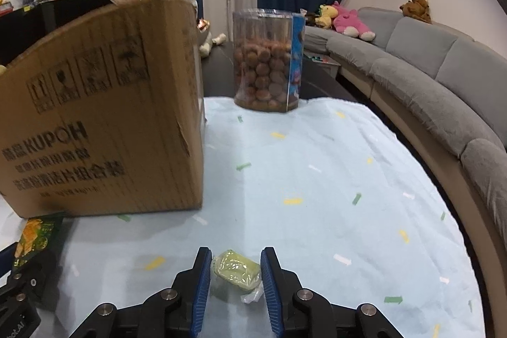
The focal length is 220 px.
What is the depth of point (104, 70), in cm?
8.0
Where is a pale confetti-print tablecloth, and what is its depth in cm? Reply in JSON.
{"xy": [321, 181], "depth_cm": 19.1}
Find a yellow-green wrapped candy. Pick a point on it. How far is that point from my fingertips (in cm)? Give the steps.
Where the fingertips would meet: at (237, 254), depth ≈ 12.9 cm
Yellow-green wrapped candy: at (236, 271), depth ≈ 12.4 cm
Forward = object depth - fingertip depth = 12.4 - 12.9 = -0.5 cm
Right of the fingertips ≈ -0.1 cm
Down from the fingertips ≈ 0.9 cm
Distance = √(forward² + right² + down²) = √((-0.5)² + (-0.1)² + 0.9²) = 1.0 cm
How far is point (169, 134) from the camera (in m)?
0.116
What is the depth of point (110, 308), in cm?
6.3
